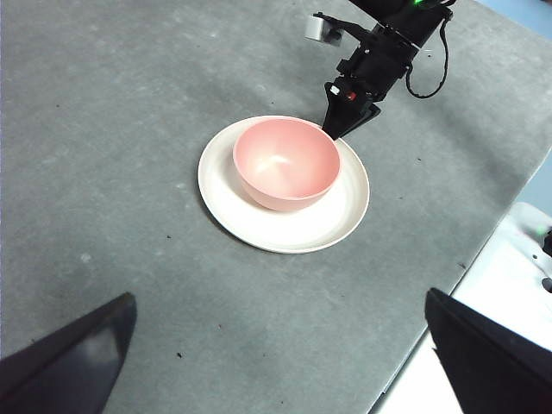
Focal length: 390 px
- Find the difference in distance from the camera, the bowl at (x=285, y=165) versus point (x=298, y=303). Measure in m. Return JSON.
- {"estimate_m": 0.092}
